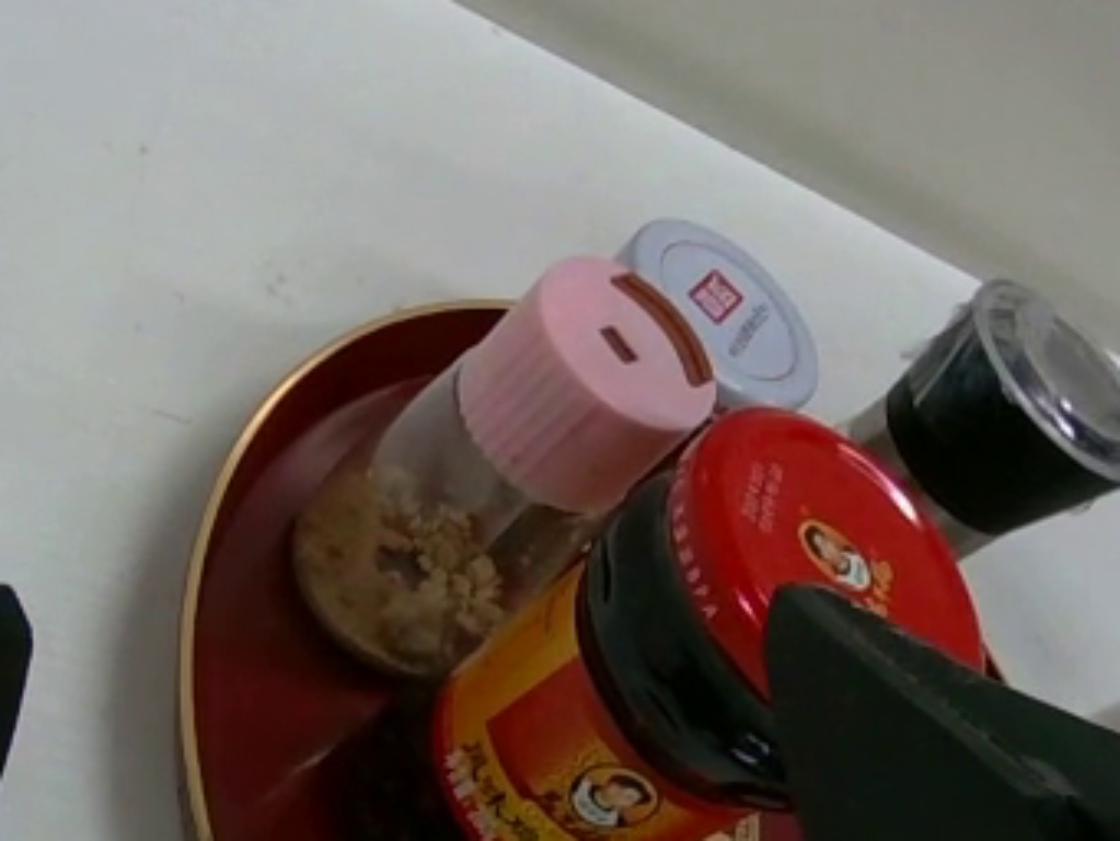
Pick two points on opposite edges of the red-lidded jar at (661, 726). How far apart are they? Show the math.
Actual span ≈ 5.4 cm
Opposite edges: (560, 582), (732, 826)
Apparent span = √((732 - 560)² + (826 - 582)²) = 299 px
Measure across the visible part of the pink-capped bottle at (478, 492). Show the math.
Actual span ≈ 11.3 cm
Opposite edges: (330, 633), (671, 310)
Apparent span = √((671 - 330)² + (633 - 310)²) = 470 px
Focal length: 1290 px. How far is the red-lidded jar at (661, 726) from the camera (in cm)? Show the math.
Distance from the camera = focal length × actual span / apparent span = 1290 × 5.4 / 299 = 23.3 cm
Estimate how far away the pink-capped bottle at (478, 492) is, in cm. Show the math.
Distance from the camera = focal length × actual span / apparent span = 1290 × 11.3 / 470 = 31.0 cm
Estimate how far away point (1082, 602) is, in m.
0.546
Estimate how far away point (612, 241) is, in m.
0.507
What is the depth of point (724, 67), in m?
0.599
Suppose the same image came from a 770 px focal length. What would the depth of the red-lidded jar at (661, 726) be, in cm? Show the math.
Distance from the camera = focal length × actual span / apparent span = 770 × 5.4 / 299 = 13.9 cm
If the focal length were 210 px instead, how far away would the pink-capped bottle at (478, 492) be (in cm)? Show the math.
Distance from the camera = focal length × actual span / apparent span = 210 × 11.3 / 470 = 5.0 cm
